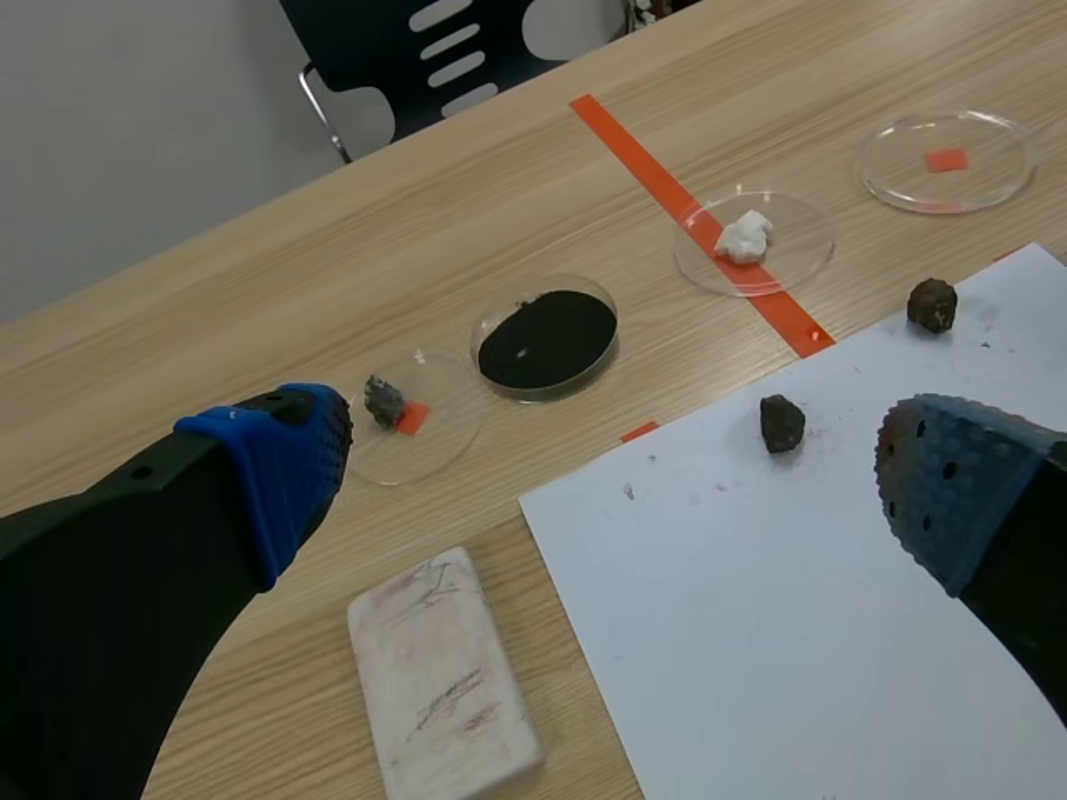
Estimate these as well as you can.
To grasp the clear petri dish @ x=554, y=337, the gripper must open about 8.8 cm.
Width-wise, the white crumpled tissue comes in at 2.7 cm.
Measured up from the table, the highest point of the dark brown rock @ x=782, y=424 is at 1.9 cm.
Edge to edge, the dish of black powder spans 8.3 cm.
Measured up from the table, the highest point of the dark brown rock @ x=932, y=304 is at 2.3 cm.
